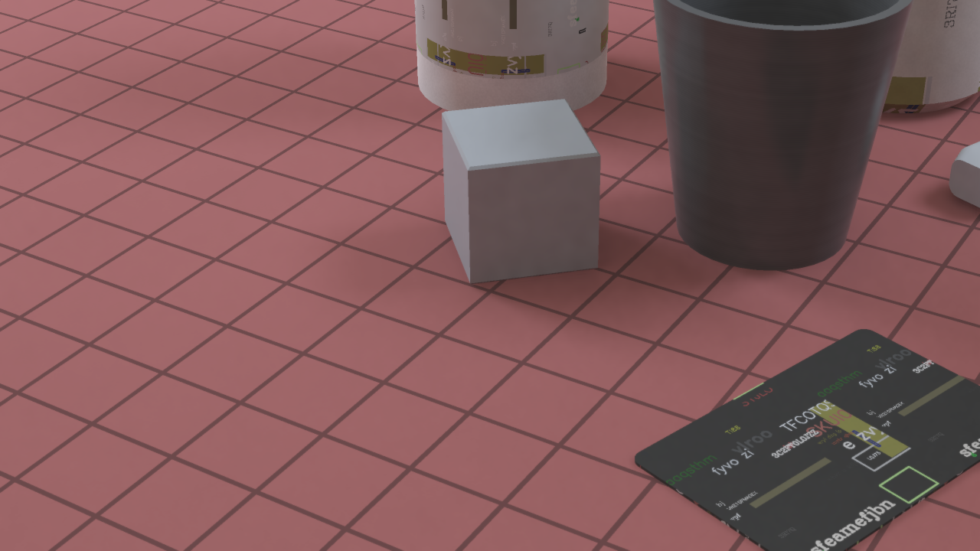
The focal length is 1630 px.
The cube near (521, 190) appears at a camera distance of 17.2 inches.
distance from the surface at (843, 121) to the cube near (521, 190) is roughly 3.4 inches
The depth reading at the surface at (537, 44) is 20.7 inches.
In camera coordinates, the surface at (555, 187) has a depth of 17.3 inches.
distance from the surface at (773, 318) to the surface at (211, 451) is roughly 6.0 inches
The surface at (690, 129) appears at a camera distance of 17.3 inches.
